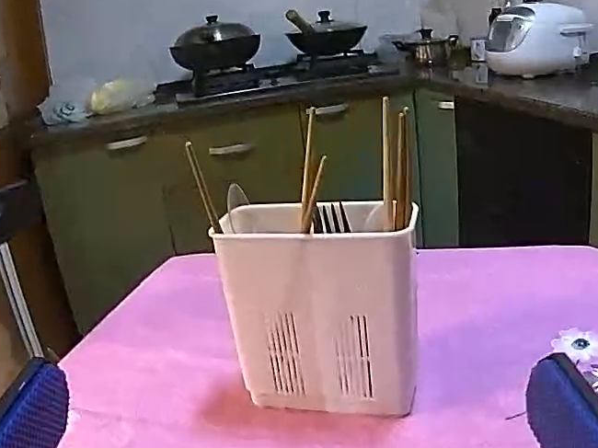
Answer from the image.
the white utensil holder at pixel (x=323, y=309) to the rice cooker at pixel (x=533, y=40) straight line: 133.6 centimeters
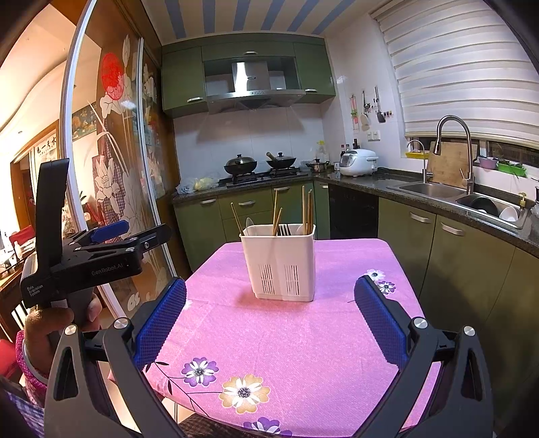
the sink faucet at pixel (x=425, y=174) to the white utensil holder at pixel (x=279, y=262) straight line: 125.4 centimeters
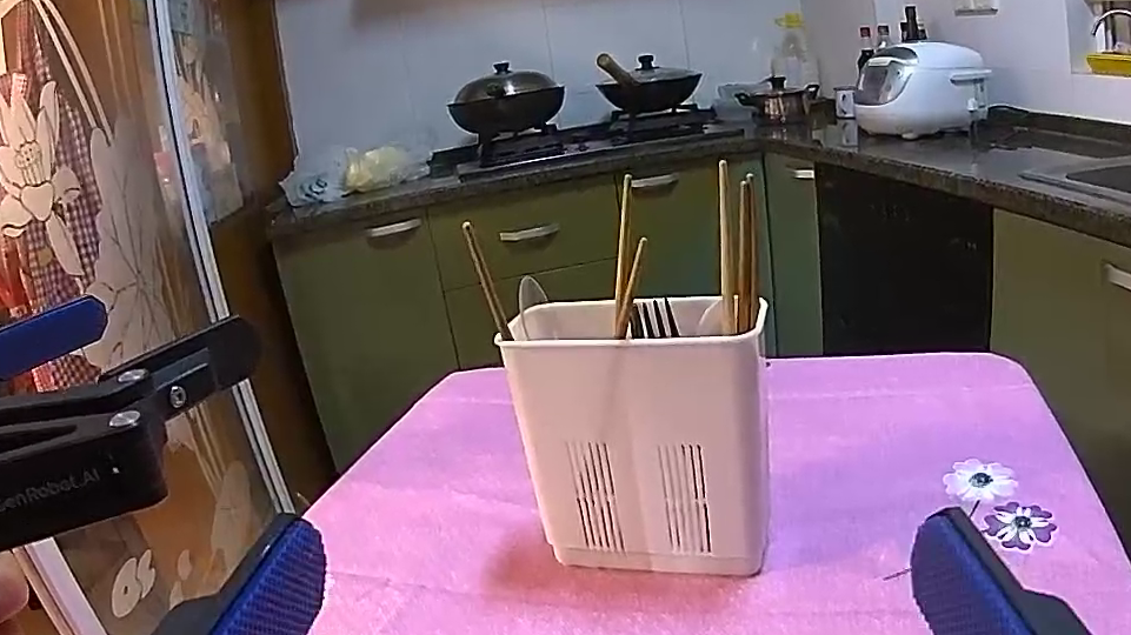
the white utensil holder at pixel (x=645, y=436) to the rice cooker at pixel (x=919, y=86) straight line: 134.3 centimeters
